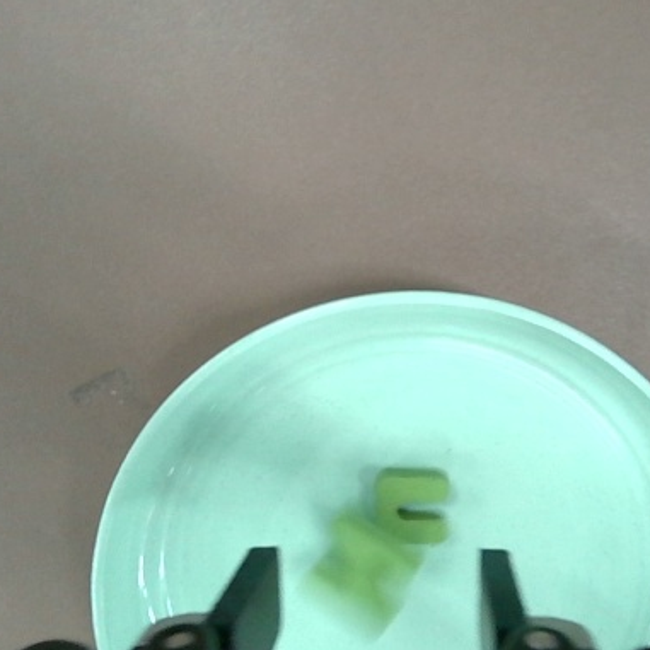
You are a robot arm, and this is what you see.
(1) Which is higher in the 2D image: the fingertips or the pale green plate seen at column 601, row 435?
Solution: the pale green plate seen at column 601, row 435
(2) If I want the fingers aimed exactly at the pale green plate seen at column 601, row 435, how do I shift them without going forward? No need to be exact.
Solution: right 3 inches / up 1 inch
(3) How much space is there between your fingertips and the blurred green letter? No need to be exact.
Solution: 2 inches
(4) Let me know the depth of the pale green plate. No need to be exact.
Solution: 8 inches
